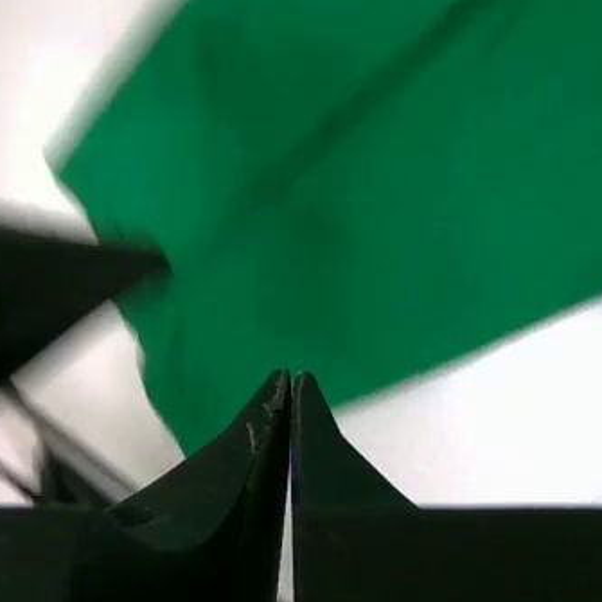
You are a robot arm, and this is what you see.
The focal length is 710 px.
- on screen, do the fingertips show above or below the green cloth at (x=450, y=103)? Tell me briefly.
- In the image, the fingertips are below the green cloth at (x=450, y=103).
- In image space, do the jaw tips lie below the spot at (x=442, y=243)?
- Yes.
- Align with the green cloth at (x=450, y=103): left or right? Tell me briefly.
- Looks like right.
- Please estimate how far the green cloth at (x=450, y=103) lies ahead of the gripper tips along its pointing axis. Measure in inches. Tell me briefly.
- 6.1 inches in the pointing direction.
